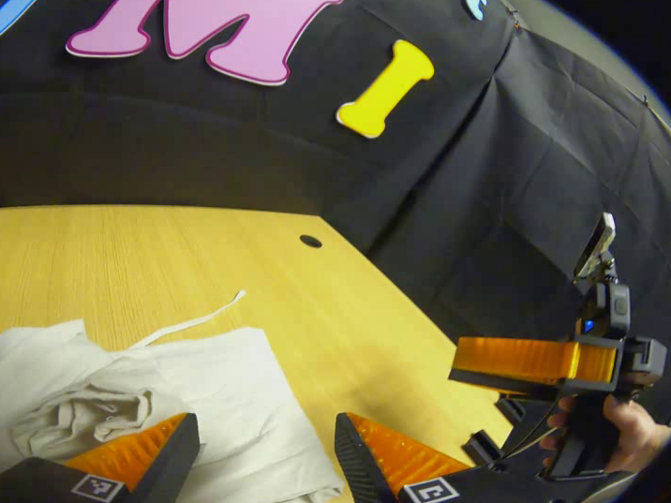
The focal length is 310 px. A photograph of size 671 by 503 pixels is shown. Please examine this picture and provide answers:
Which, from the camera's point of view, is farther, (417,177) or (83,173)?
(417,177)

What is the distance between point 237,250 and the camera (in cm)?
49.5

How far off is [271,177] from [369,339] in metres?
0.40

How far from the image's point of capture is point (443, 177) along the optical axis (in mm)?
794

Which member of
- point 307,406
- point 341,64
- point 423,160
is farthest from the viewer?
point 423,160

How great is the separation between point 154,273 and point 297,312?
217 mm

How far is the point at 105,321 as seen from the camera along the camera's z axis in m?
0.25

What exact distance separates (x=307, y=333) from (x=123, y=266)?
0.28 metres

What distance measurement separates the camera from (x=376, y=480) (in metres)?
0.07

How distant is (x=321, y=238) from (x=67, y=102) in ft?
1.93

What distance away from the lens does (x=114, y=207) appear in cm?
43.4

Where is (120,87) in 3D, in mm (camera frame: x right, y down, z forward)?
(-266, -271, 271)

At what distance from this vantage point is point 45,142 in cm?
25.3

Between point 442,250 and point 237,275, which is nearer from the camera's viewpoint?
point 237,275

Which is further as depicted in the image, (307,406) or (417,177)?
(417,177)

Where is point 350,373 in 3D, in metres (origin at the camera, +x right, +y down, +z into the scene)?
(0.025, 0.180, 0.366)

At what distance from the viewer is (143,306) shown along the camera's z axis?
298mm

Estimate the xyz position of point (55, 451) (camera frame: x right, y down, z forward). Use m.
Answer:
(-0.188, 0.157, 0.091)

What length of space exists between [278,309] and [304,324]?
0.04m

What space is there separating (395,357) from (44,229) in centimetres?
60.1

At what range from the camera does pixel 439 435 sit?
13.08 inches

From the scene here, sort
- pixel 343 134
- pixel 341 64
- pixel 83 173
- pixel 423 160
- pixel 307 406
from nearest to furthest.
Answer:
pixel 307 406, pixel 83 173, pixel 341 64, pixel 343 134, pixel 423 160

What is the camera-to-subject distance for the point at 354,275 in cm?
60.8
